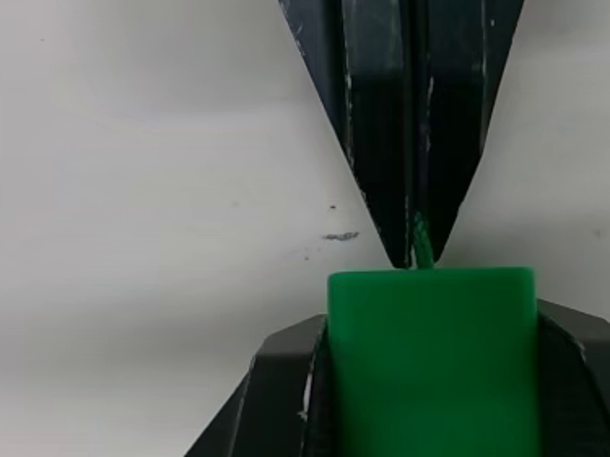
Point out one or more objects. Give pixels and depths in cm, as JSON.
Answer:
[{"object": "small dark green plastic cube", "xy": [431, 374], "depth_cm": 8.1}]

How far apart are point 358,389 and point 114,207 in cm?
5.8

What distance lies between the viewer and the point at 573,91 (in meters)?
0.115

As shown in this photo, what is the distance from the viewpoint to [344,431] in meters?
0.082

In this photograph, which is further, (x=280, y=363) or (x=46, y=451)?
(x=46, y=451)

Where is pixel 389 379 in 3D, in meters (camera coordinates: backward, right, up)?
(-0.082, 0.011, -0.020)

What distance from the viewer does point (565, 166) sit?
11.2cm

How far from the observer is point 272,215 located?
11.4cm

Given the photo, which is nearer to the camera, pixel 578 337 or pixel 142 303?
pixel 578 337

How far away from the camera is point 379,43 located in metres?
0.081

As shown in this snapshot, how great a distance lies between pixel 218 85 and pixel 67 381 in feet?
0.191

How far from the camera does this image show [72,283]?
0.114m

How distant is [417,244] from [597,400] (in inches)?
1.51

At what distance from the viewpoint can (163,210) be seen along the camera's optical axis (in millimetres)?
116

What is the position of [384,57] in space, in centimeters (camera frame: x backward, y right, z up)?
(-8.1, 1.0, 2.1)

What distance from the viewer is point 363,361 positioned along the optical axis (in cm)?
8.2

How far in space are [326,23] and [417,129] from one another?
1.8 cm

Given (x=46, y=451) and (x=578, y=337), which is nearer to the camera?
(x=578, y=337)
